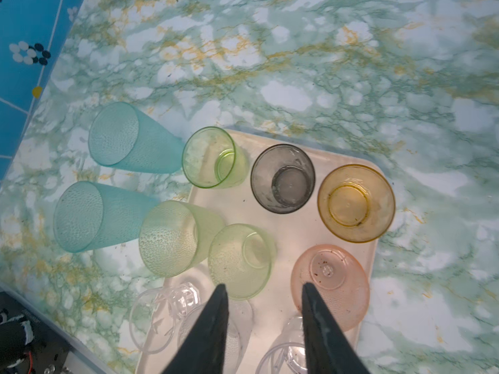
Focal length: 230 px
If x were measured rightward from the left edge, which of the teal dimpled tumbler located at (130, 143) and the image centre would have the higher x, the centre or the object?
the centre
Would a rightward sideways sweep of the gripper, in the camera's view, be the direction that could clip the teal dimpled tumbler?
no
